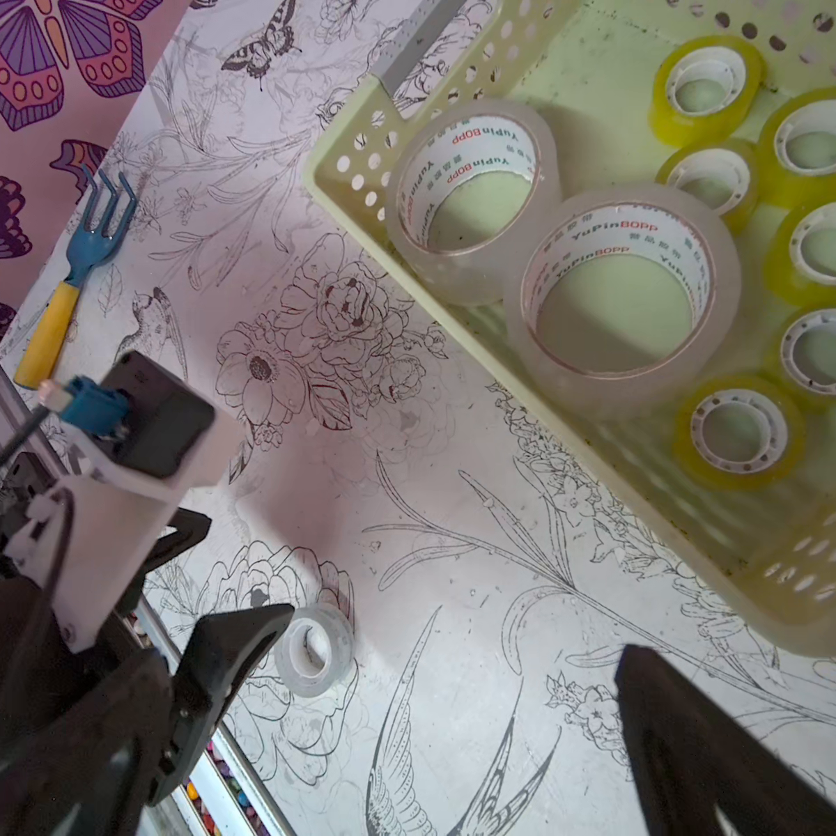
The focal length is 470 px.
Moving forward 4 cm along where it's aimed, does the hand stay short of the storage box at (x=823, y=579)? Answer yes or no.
yes
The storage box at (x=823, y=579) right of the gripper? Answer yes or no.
yes
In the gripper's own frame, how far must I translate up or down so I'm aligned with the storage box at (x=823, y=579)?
2.9 cm down
